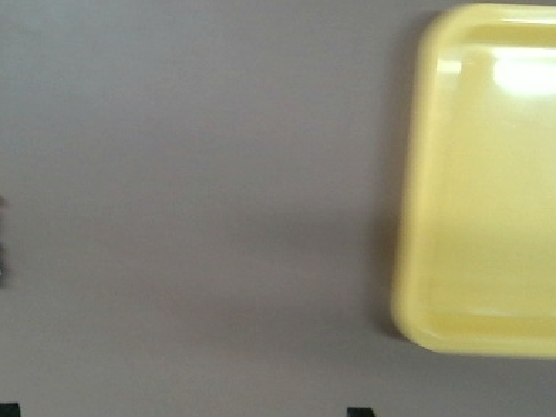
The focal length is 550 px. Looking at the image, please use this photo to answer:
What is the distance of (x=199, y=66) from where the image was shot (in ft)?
1.40

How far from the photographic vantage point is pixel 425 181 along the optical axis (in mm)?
421

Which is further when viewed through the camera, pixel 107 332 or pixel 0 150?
pixel 107 332

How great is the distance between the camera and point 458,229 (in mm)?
462

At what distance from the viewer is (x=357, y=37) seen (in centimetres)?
43.0

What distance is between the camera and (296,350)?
0.47m

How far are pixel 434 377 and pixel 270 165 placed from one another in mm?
233

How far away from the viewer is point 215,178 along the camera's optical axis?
1.453 feet

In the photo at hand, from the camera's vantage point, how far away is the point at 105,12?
0.41 meters

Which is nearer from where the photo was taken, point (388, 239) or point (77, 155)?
point (77, 155)

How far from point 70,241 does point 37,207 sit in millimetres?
39

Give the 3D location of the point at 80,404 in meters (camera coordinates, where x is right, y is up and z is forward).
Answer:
(-0.176, -0.175, 0.472)

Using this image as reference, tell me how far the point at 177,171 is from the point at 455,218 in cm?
22.9

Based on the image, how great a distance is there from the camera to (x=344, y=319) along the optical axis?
472mm

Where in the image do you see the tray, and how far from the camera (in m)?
(549, 181), 0.460 m

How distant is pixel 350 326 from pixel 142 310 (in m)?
0.18

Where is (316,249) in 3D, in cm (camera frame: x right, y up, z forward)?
(3.1, -3.4, 45.9)

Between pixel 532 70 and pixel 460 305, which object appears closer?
pixel 532 70
